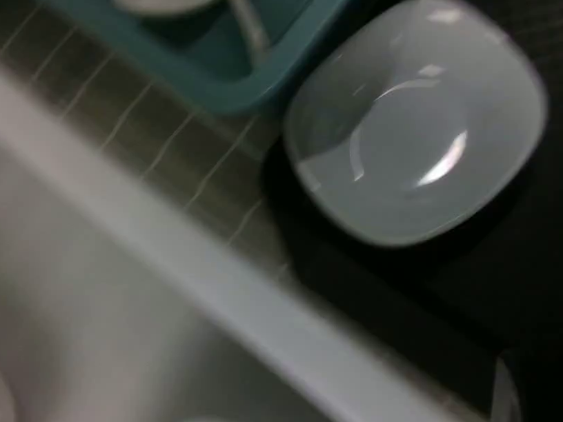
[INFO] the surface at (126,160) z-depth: 40.4 centimetres
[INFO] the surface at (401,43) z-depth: 34.9 centimetres
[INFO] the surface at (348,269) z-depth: 32.0 centimetres
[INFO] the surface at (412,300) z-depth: 30.8 centimetres
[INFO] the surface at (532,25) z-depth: 36.1 centimetres
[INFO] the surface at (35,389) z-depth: 37.6 centimetres
